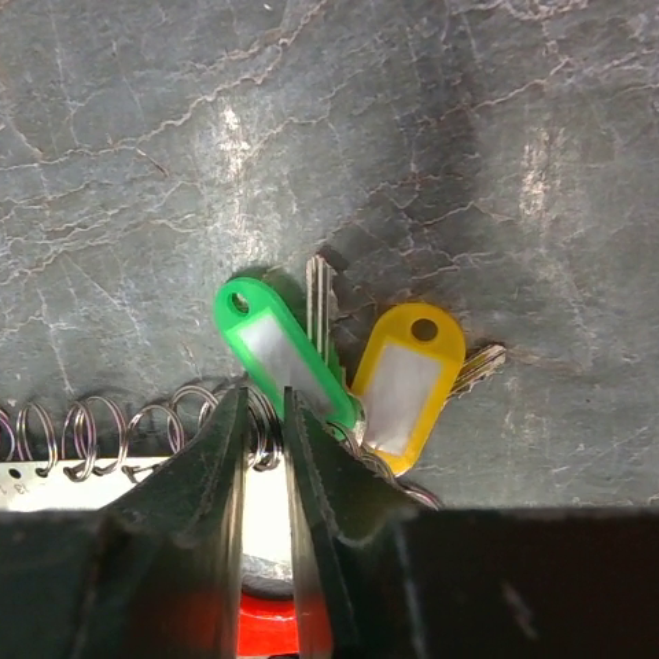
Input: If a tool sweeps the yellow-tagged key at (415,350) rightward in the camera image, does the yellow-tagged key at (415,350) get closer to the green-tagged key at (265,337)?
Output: no
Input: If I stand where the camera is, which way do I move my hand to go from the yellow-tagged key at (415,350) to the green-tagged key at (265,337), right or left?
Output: left
